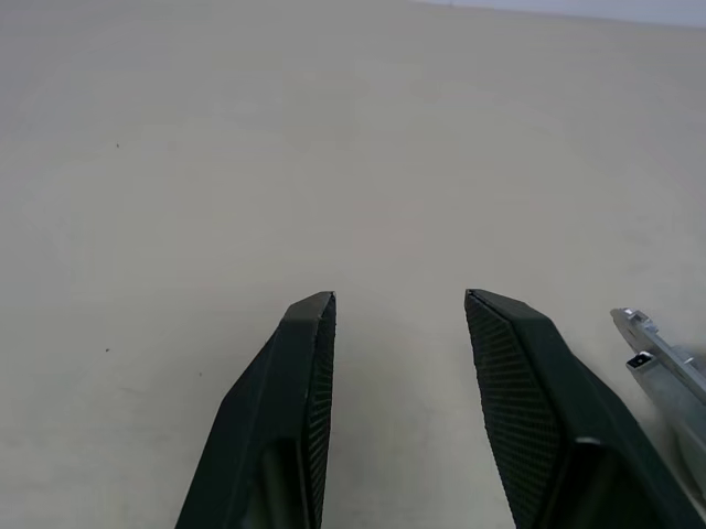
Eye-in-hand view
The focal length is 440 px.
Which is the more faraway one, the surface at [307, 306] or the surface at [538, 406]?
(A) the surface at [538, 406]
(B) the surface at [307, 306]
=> (B)
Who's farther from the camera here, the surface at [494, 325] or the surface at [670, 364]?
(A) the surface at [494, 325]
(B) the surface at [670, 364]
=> (B)
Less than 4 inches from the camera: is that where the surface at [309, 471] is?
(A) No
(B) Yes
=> (B)
